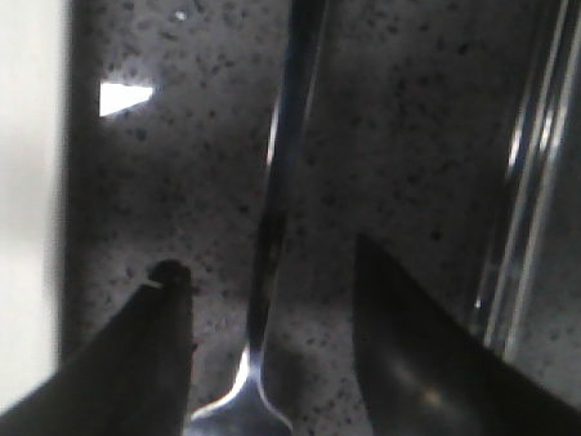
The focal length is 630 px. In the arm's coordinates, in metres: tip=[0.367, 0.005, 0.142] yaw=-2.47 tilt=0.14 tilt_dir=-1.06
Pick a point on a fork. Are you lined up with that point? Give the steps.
Fork: pixel (240, 423)
Where the gripper would land: (276, 249)
Offset right in the picture ≈ -0.009 m
Offset up in the picture ≈ -0.042 m
Picture right, in the arm's axes = (cos(yaw), sin(yaw)) = (cos(-2.47), sin(-2.47)) = (-0.783, -0.622)
Picture up, in the arm's axes = (-sin(yaw), cos(yaw)) = (0.622, -0.783)
Move = offset right × picture right + offset up × picture up = -0.009 × (-0.783, -0.622) + (-0.042) × (0.622, -0.783) = (-0.019, 0.038) m
Target = tip + move = (0.367, 0.005) + (-0.019, 0.038) = (0.348, 0.043) m
Distance to move = √((-0.019)² + 0.038²) = 0.042 m
Lined up (within 0.02 m)? 0.042 ≥ 0.02, so no
